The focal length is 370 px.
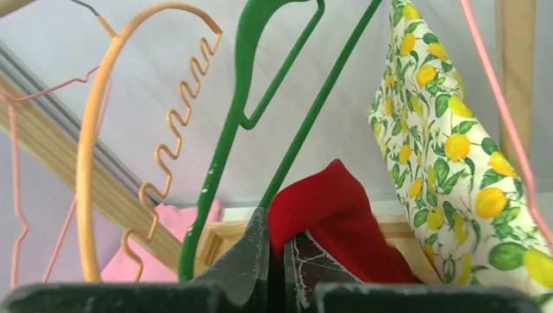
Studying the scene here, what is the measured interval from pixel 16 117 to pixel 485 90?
0.595 metres

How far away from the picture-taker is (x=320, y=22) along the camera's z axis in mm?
507

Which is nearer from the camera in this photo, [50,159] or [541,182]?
[50,159]

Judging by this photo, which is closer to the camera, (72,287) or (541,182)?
(72,287)

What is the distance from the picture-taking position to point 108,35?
0.624 metres

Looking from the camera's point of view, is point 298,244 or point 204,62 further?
point 204,62

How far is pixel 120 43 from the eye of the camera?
1.049ft

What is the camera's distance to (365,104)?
0.582m

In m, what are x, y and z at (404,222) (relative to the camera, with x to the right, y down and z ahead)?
(0.210, 0.108, 0.605)

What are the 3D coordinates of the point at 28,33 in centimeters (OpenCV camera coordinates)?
(-44.0, -21.8, 67.2)

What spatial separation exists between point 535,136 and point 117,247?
0.873 m

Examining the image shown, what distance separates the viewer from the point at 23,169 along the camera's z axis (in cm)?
72.5

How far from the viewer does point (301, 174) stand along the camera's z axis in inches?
29.48

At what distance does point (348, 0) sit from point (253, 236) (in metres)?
0.438

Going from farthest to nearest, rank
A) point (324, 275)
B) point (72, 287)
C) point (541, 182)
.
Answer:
point (541, 182) → point (324, 275) → point (72, 287)

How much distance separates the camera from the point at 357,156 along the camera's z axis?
66.7 cm

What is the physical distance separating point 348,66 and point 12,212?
664 millimetres

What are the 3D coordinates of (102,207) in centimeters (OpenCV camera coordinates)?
(-25.3, 7.4, 54.0)

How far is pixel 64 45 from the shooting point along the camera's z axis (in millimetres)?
668

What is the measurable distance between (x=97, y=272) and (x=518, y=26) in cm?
30.9

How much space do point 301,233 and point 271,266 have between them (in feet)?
0.075

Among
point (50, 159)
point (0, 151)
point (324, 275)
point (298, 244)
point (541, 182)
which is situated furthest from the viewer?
point (0, 151)

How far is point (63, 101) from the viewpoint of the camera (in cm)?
78.5
